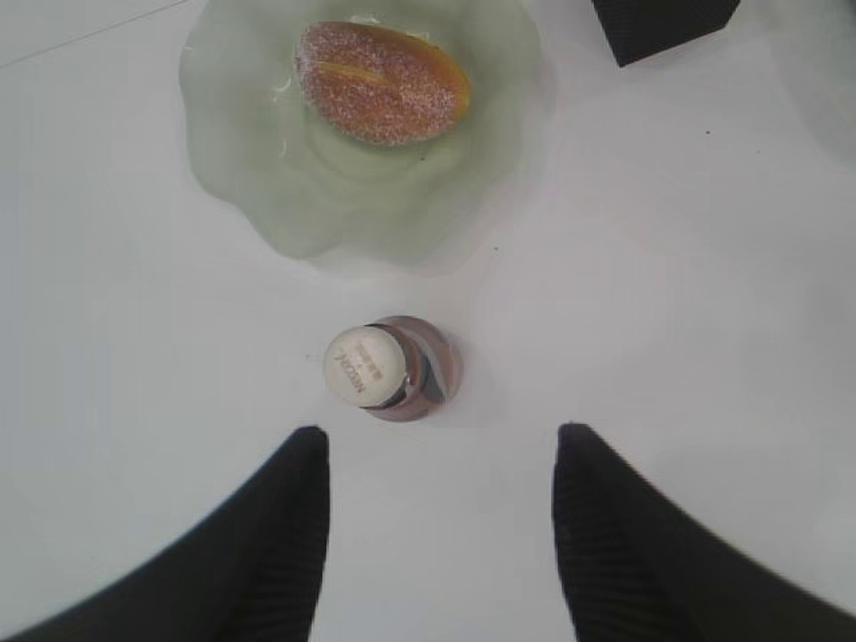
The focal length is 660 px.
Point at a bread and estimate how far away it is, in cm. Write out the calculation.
Position in the image: (381, 83)
Edges: (294, 65), (468, 108)
Size in pixels = sqrt((468 - 294)^2 + (108 - 65)^2) = 179 px
True size: about 11.2 cm
Depth = focal length * true size / size in pixels = 660 * 11.2 / 179 = 41.3 cm
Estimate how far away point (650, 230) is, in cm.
41.4
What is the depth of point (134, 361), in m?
0.448
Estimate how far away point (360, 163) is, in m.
0.441
